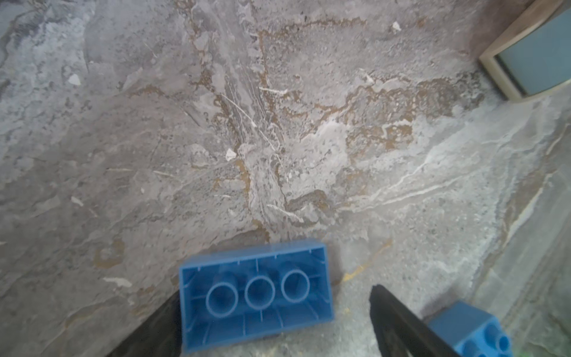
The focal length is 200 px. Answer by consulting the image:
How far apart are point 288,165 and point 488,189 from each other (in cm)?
14.2

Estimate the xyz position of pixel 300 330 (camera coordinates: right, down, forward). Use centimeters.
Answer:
(1.1, 7.5, 10.9)

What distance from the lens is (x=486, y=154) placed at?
0.14m

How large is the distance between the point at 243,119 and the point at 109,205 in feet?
0.26

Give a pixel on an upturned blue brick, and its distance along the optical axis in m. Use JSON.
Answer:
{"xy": [256, 294], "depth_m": 0.089}

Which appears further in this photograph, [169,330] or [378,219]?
[378,219]

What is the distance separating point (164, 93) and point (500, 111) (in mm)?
227

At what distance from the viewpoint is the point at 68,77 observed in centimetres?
10.1

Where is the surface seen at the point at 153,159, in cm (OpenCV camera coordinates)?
(-6.6, -1.1, 10.4)

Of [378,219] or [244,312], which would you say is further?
[378,219]

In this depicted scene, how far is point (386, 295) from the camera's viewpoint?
0.08 meters

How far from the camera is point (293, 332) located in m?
0.11

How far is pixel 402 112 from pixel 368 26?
2.30 inches

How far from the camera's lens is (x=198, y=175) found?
0.352 feet

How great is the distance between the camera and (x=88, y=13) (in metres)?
0.10

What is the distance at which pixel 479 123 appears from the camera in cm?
14.2

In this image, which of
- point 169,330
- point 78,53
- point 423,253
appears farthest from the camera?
point 423,253

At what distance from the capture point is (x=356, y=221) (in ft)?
0.39
